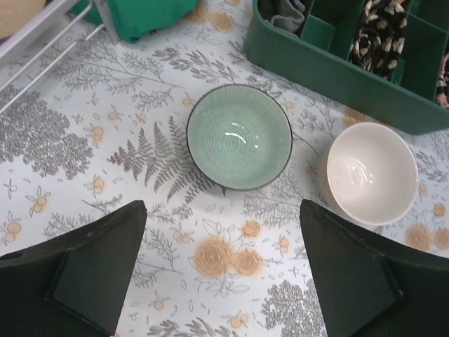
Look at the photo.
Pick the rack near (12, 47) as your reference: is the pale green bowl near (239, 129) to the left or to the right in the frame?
right
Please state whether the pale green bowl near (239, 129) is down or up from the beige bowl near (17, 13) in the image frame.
down
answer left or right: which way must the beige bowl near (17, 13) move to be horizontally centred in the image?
right
